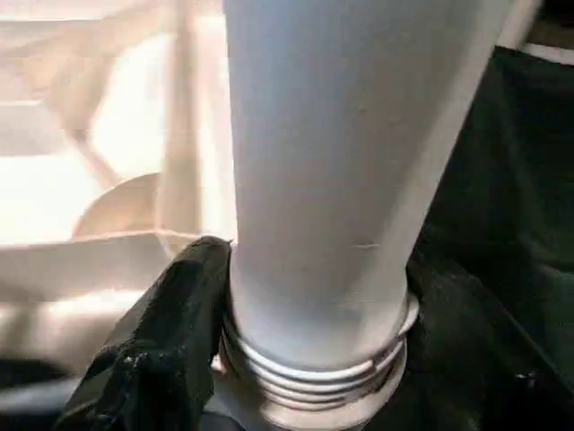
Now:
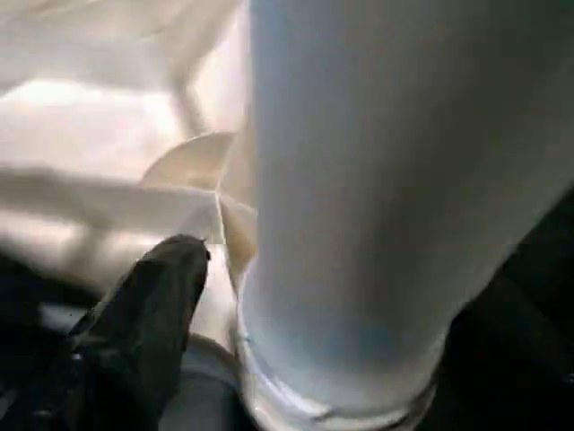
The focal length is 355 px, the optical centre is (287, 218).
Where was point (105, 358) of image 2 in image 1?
on the gripper
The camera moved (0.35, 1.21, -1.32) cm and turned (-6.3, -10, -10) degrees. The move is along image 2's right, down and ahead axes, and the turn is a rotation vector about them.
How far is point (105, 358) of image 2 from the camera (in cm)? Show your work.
Same point in image 1: it moves with the camera, so can't triangulate
Depth by eye ~ 5.6 cm
